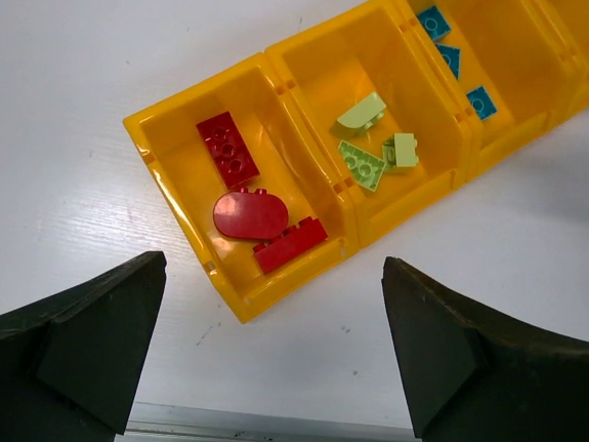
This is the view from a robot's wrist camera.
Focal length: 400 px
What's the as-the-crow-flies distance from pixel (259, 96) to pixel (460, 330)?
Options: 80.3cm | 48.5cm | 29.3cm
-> 29.3cm
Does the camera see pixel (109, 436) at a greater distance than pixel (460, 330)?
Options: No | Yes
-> Yes
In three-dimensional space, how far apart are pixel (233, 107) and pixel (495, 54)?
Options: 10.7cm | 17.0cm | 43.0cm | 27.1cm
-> 27.1cm
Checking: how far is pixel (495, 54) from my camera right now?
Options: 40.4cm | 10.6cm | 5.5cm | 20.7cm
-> 40.4cm
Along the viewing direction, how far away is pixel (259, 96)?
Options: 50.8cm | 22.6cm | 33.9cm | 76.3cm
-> 33.9cm
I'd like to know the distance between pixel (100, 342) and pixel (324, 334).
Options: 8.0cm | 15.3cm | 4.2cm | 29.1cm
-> 29.1cm
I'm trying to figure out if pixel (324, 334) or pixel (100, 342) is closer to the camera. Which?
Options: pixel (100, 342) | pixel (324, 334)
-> pixel (100, 342)
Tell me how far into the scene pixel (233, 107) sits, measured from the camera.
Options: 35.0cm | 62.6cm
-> 35.0cm
